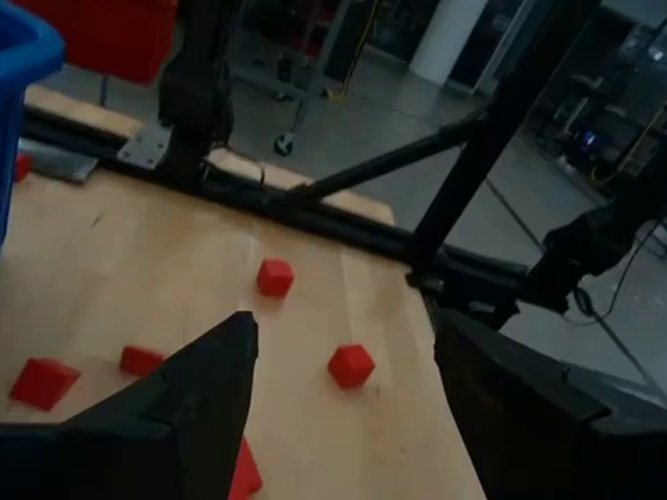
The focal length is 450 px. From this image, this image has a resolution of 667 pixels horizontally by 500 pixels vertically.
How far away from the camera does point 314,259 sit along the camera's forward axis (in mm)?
599

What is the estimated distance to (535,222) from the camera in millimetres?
3518

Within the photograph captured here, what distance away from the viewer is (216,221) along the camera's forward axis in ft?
1.896

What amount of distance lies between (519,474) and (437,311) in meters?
0.558

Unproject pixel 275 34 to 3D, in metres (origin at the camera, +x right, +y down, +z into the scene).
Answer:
(-0.429, -1.593, 3.294)

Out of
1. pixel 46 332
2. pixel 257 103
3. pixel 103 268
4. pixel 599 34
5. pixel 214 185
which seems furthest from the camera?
pixel 599 34

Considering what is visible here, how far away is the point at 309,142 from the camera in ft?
9.777

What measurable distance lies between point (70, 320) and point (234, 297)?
0.160 metres

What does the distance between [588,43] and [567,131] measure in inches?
43.64

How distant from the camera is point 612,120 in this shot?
514.9 centimetres

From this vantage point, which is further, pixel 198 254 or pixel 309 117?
pixel 309 117

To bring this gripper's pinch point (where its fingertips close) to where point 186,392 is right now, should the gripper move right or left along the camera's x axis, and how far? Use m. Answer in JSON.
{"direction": "left", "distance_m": 0.025}

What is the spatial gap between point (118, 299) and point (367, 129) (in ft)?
11.468

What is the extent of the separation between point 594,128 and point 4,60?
6063mm

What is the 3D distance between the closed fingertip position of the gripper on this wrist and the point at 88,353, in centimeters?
32.2

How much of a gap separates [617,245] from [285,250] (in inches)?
19.01

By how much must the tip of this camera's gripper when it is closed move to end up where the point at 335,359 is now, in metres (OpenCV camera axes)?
(-0.002, 0.087, 0.333)

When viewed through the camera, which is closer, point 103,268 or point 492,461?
point 492,461

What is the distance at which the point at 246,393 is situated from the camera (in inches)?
3.66

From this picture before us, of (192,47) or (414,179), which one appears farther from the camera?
(414,179)

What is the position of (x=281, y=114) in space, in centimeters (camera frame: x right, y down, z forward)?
(-38.0, -97.6, 323.1)

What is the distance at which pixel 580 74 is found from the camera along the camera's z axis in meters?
5.594

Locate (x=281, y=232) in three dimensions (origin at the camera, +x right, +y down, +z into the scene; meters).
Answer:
(-0.073, -0.024, 0.621)

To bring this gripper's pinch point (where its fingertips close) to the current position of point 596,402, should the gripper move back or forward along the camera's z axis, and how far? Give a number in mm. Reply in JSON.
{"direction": "back", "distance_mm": 44}

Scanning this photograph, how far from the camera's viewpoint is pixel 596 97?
534.5cm

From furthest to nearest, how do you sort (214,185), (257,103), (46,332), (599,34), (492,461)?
(599,34) > (257,103) > (214,185) > (46,332) > (492,461)

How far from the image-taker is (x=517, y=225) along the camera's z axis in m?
3.392
